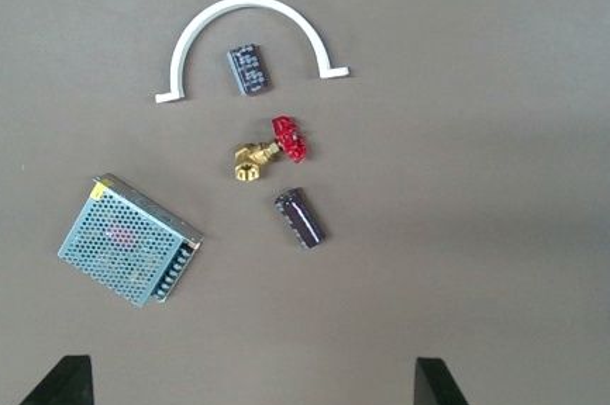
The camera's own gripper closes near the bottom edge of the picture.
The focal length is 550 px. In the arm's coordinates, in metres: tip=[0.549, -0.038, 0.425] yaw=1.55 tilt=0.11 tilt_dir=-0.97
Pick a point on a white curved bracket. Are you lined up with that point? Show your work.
White curved bracket: pixel (247, 0)
Where the gripper would land: (315, 177)
Gap right in the picture ≈ -0.064 m
Gap up in the picture ≈ 0.183 m
Picture right, in the arm's axes = (cos(yaw), sin(yaw)) = (cos(1.55), sin(1.55)) = (0.021, 1.000)
Picture up, in the arm's axes = (-sin(yaw), cos(yaw)) = (-1.000, 0.021)
Move = gap right × picture right + gap up × picture up = -0.064 × (0.021, 1.000) + 0.183 × (-1.000, 0.021) = (-0.184, -0.060) m
Target = tip + move = (0.549, -0.038) + (-0.184, -0.060) = (0.365, -0.098) m
Length of the move = √((-0.184)² + (-0.060)²) = 0.194 m
Lined up (within 0.02 m)? 0.194 ≥ 0.02, so no
